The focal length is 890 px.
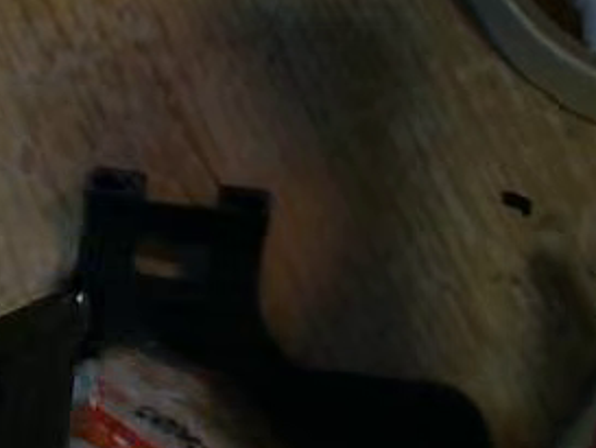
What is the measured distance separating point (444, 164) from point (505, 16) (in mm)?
30

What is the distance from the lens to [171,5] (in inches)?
6.60

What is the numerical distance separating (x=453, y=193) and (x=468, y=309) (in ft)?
0.069

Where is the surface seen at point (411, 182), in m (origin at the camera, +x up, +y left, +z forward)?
(0.008, -0.021, 0.161)

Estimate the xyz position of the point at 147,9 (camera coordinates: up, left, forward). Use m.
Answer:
(0.041, 0.029, 0.167)

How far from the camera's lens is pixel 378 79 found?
16.5cm

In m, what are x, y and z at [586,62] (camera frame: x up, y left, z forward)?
(0.026, -0.046, 0.142)

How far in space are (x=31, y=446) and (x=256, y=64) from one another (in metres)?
0.095

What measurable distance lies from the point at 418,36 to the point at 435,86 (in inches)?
0.42

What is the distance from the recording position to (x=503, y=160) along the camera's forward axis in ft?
0.536

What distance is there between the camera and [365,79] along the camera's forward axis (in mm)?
165

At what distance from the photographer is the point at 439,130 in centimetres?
16.3

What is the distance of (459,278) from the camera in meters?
0.158

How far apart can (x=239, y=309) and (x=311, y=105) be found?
0.042 m

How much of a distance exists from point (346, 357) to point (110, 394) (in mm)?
43

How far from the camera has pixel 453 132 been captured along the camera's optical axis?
0.164 metres

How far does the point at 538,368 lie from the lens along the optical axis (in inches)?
6.14

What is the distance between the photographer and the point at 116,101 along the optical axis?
163mm
